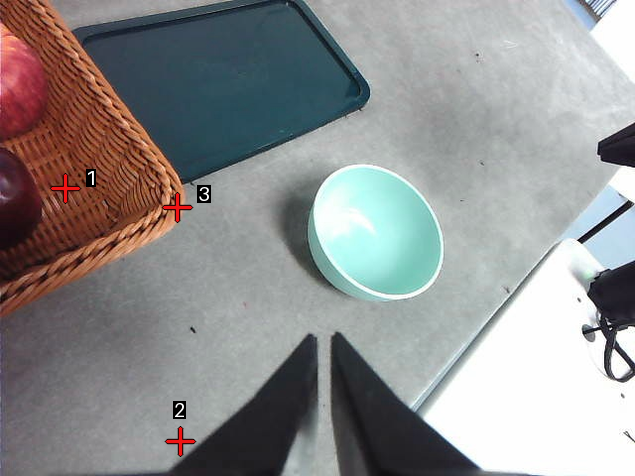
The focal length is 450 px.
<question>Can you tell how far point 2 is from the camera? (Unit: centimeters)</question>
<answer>29.3</answer>
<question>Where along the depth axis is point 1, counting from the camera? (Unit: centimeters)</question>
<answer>32.0</answer>
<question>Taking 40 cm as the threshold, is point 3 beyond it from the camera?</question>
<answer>Nope</answer>
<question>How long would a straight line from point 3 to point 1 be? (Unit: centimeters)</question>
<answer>9.1</answer>
